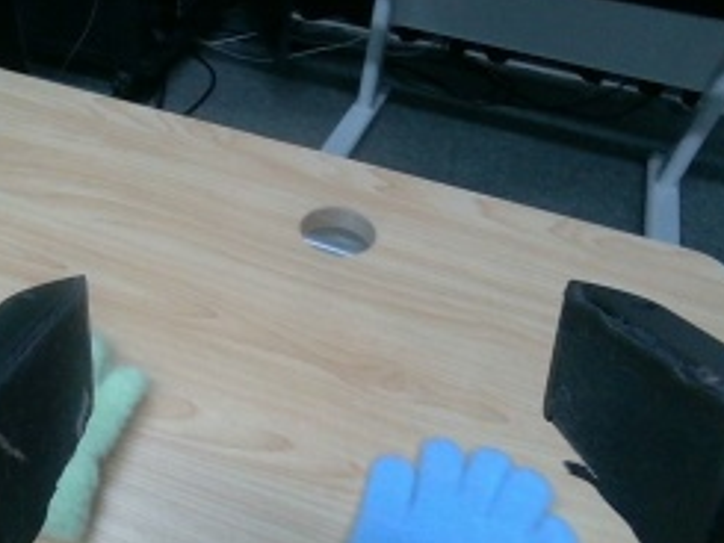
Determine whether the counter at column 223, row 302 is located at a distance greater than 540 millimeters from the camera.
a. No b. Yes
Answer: a
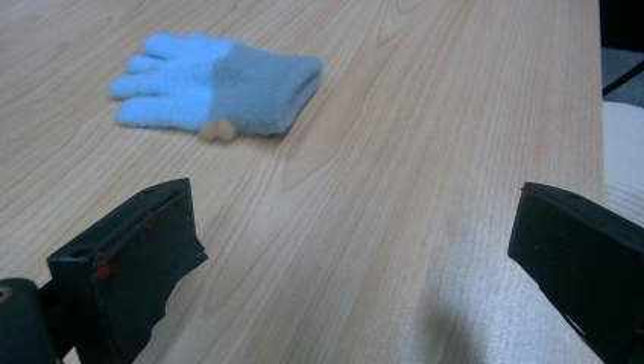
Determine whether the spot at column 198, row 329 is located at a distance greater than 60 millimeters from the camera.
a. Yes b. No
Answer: a
